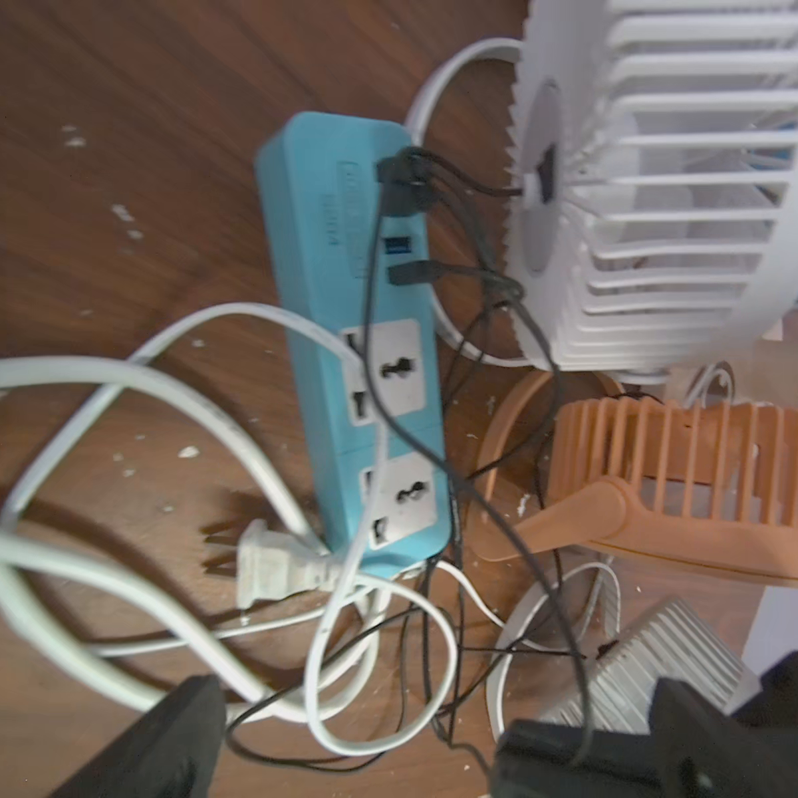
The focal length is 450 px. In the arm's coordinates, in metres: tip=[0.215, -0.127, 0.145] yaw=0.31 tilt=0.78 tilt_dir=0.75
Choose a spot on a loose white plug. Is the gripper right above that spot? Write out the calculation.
Loose white plug: at (270, 558)
Going straight down, the gripper lands at: (236, 507)
Offset right in the picture ≈ 0.004 m
Offset up in the picture ≈ -0.014 m
Picture right, in the arm's axes = (cos(yaw), sin(yaw)) = (cos(0.31), sin(0.31)) = (0.952, 0.305)
Picture up, in the arm's axes = (-sin(yaw), cos(yaw)) = (-0.305, 0.952)
Move = offset right * picture right + offset up * picture up = 0.004 * (0.952, 0.305) + (-0.014) * (-0.305, 0.952) = (0.008, -0.012) m
New position = tip + move = (0.215, -0.127) + (0.008, -0.012) = (0.223, -0.139) m
Distance to move = sqrt(0.008^2 + (-0.012)^2) = 0.014 m
Lined up (within 0.02 m)? 0.014 < 0.02, so yes
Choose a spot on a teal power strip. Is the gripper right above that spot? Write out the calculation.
Teal power strip: at (346, 388)
Going straight down, the gripper lands at: (236, 507)
Offset right in the picture ≈ 0.033 m
Offset up in the picture ≈ 0.046 m
Picture right, in the arm's axes = (cos(yaw), sin(yaw)) = (cos(0.31), sin(0.31)) = (0.952, 0.305)
Picture up, in the arm's axes = (-sin(yaw), cos(yaw)) = (-0.305, 0.952)
Move = offset right * picture right + offset up * picture up = 0.033 * (0.952, 0.305) + 0.046 * (-0.305, 0.952) = (0.017, 0.054) m
New position = tip + move = (0.215, -0.127) + (0.017, 0.054) = (0.232, -0.073) m
Distance to move = sqrt(0.017^2 + 0.054^2) = 0.057 m
Lined up (within 0.02 m)? 0.057 >= 0.02, so no
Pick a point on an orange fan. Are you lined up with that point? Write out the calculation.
Orange fan: at (691, 476)
Going straight down, the gripper lands at: (236, 507)
Offset right in the picture ≈ 0.130 m
Offset up in the picture ≈ 0.014 m
Picture right, in the arm's axes = (cos(yaw), sin(yaw)) = (cos(0.31), sin(0.31)) = (0.952, 0.305)
Picture up, in the arm's axes = (-sin(yaw), cos(yaw)) = (-0.305, 0.952)
Move = offset right * picture right + offset up * picture up = 0.130 * (0.952, 0.305) + 0.014 * (-0.305, 0.952) = (0.119, 0.053) m
New position = tip + move = (0.215, -0.127) + (0.119, 0.053) = (0.334, -0.074) m
Distance to move = sqrt(0.119^2 + 0.053^2) = 0.130 m
Lined up (within 0.02 m)? 0.130 >= 0.02, so no
